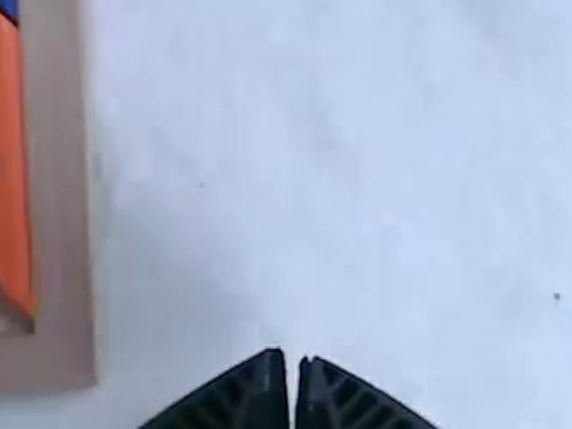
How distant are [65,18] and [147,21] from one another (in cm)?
1.4

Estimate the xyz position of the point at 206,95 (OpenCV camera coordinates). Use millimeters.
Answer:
(-14, -21, 140)

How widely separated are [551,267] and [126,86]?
81 mm

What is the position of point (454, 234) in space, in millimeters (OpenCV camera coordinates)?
(30, 4, 138)

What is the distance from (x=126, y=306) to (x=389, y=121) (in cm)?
5.6

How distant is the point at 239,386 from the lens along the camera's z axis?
0.377 feet

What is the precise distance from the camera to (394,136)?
0.455 feet

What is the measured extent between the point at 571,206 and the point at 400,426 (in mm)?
57

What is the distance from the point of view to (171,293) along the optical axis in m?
0.140

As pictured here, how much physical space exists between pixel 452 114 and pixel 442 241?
0.88 inches

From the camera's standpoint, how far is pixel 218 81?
14.0 centimetres

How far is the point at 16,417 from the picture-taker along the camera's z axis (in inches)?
5.50

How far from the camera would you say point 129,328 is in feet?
0.457

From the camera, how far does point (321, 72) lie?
13.9cm

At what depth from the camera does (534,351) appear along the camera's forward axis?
0.138 meters

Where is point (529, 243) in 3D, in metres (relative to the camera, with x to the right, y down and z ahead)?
(0.043, 0.005, 0.138)

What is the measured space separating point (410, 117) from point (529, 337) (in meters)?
0.045

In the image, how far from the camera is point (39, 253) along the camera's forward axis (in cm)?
13.5
